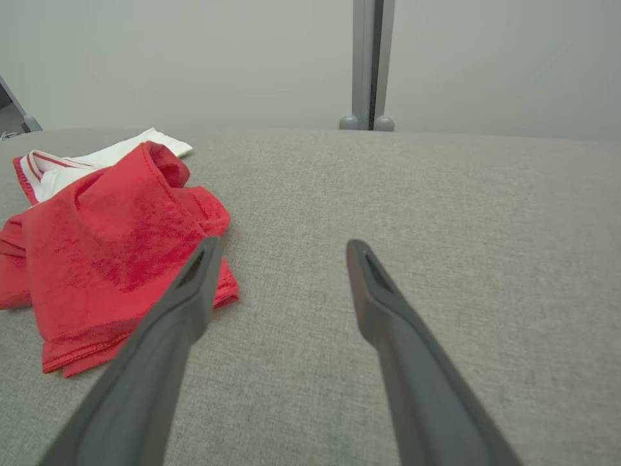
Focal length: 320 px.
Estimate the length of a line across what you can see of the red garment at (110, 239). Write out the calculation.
Real span ≈ 14.0 cm
Edges: (35, 312), (186, 167)
Span in pixels = √((186 − 35)² + (312 − 167)²) = 209 px
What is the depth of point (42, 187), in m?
0.29
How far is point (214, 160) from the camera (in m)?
0.34
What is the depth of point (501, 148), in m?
0.30
